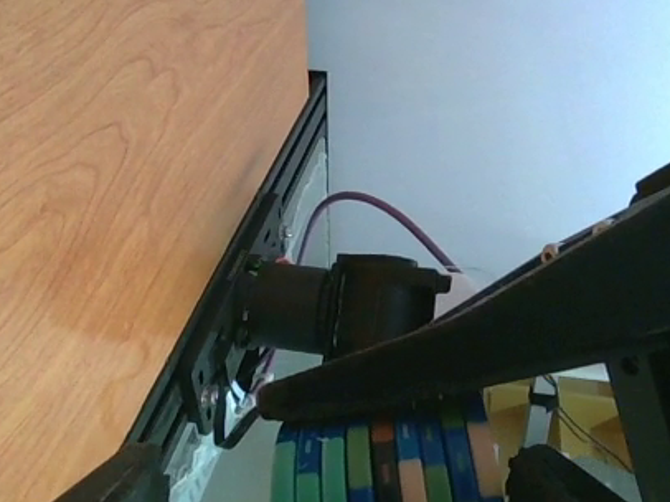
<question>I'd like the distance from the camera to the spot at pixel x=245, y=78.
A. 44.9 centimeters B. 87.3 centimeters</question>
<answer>A.</answer>
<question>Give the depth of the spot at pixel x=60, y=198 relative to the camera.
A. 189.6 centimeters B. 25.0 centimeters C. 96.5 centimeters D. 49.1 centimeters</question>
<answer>B.</answer>
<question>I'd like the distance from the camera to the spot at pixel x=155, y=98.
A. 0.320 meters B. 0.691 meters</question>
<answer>A.</answer>
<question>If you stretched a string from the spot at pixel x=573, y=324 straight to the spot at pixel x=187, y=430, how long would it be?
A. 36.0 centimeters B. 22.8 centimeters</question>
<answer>A.</answer>
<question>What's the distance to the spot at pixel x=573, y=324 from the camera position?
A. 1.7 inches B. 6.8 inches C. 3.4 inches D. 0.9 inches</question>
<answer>C.</answer>
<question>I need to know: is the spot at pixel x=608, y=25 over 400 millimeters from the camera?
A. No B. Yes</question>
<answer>B.</answer>
